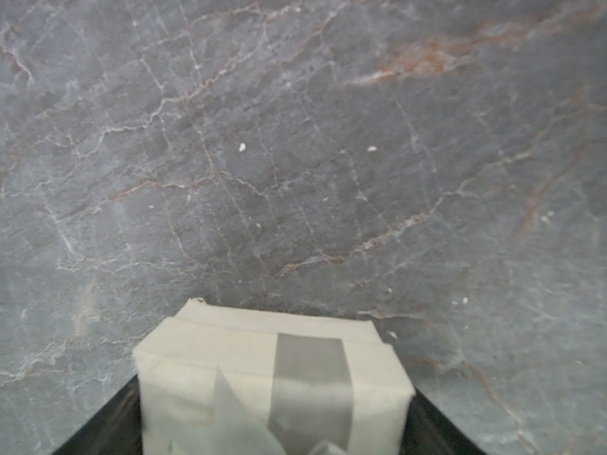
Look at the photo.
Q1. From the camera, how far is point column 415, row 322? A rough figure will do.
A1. about 4 in

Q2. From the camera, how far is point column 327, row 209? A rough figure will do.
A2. about 4 in

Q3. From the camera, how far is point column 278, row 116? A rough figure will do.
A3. about 4 in

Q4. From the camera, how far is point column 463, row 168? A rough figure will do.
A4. about 4 in

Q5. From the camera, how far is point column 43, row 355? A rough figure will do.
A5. about 4 in

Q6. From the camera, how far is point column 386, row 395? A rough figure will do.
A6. about 3 in

